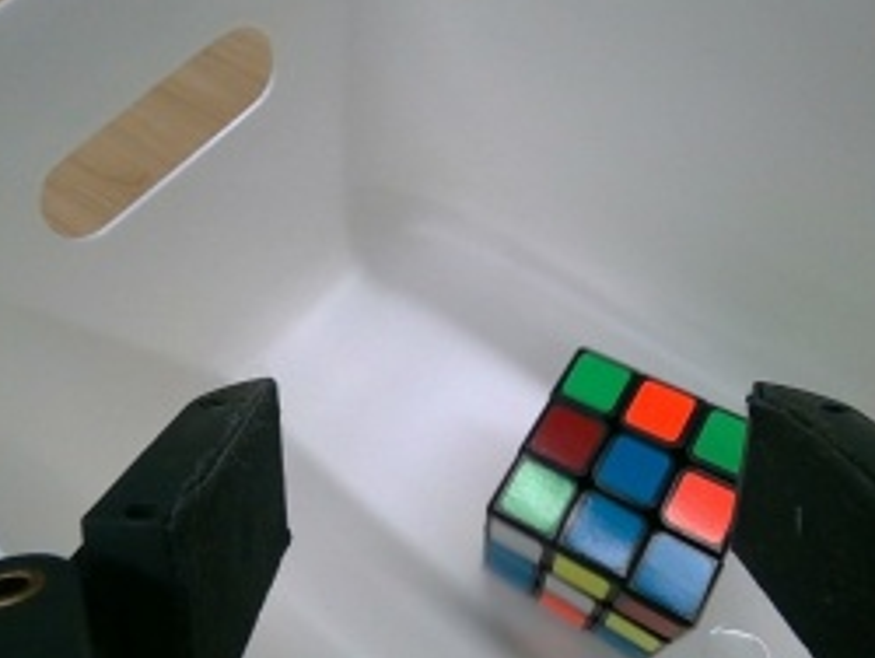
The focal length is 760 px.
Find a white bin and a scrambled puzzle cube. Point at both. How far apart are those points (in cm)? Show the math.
White bin: pixel (834, 190), depth ≈ 18.7 cm
Scrambled puzzle cube: pixel (614, 502), depth ≈ 18.7 cm
Gap in the image plane ≈ 9.5 cm
Depth gap = 18.7 − 18.7 = 0.0 cm
Straight-line distance = √(gap in the image plane² + depth gap²) = √(9.5² + 0.0²) = 9.5 cm
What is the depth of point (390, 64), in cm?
24.8
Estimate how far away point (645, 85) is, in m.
0.203
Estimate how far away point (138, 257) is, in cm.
22.8
